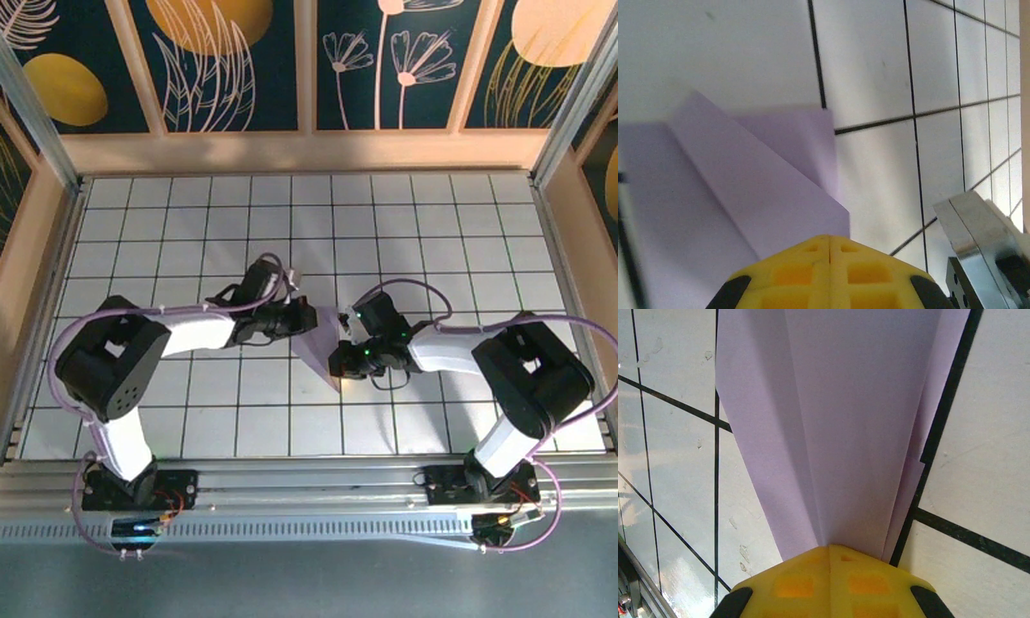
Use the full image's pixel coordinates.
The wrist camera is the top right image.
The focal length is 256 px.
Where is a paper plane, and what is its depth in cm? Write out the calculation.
Position in the image: (747, 193)
Opposite edges: (631, 211), (837, 177)
Size in the image = √((837 - 631)² + (211 - 177)²) = 209 px
True size ≈ 9.9 cm
Depth = focal length · true size / size in the image = 256 · 9.9 / 209 = 12.1 cm
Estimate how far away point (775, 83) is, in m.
0.123
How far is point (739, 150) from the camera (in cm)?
11.2
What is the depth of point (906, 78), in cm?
20.1
